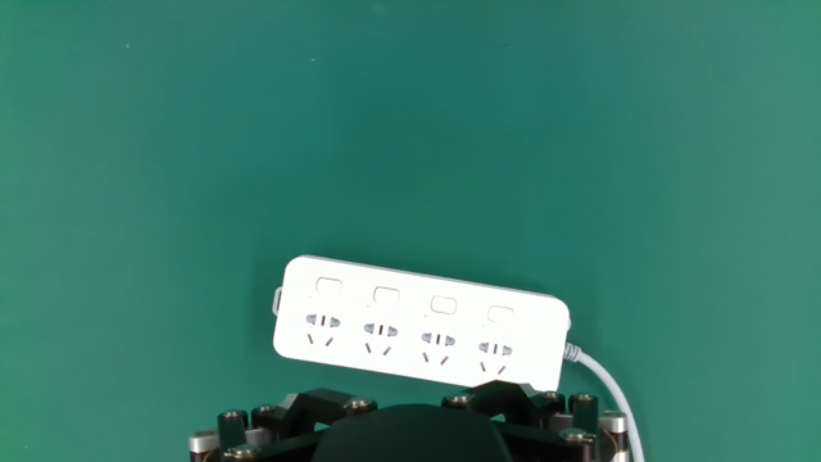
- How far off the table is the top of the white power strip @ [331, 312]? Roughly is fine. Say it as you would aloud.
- One inch
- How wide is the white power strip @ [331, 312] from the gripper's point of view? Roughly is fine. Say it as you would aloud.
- Three inches
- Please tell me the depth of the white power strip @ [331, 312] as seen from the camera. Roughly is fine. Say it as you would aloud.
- Sixteen inches
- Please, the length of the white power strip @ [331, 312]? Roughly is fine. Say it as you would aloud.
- Eight inches
